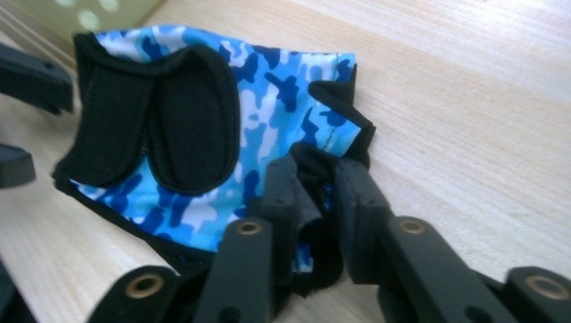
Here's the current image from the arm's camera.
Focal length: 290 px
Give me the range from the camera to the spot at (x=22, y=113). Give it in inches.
6.9 inches
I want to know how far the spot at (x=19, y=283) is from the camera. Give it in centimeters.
13.0 centimeters
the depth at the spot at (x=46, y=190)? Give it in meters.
0.148 meters
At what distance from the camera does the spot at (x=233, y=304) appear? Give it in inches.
1.8 inches
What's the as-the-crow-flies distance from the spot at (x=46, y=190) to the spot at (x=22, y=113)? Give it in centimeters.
6.4 centimeters
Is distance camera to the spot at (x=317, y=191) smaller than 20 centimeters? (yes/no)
yes
